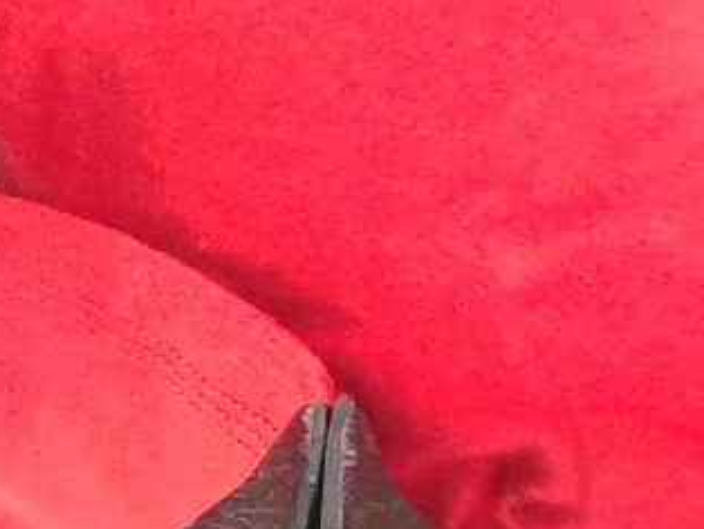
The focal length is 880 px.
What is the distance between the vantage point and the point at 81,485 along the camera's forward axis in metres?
0.204

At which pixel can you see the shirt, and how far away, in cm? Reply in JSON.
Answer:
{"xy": [525, 144], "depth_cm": 18.7}

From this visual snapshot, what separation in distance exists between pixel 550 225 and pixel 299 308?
0.203ft

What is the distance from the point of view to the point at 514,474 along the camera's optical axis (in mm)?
193

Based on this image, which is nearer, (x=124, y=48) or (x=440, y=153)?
(x=440, y=153)

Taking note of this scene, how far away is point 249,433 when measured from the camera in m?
0.191

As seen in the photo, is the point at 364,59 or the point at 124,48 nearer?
the point at 364,59

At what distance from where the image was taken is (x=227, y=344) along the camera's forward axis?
0.191 meters

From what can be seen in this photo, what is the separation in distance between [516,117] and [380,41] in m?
0.035

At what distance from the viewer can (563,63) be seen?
0.599 ft

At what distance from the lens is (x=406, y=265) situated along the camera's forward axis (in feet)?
0.654

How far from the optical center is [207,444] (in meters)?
0.194

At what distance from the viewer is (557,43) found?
0.182m

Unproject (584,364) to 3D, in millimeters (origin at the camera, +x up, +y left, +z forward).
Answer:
(-21, -49, 187)

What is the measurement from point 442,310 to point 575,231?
3.4 centimetres

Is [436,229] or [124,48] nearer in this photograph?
[436,229]

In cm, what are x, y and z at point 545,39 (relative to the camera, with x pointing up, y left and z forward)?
(4.6, -4.0, 18.3)

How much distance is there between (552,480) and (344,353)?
55 mm
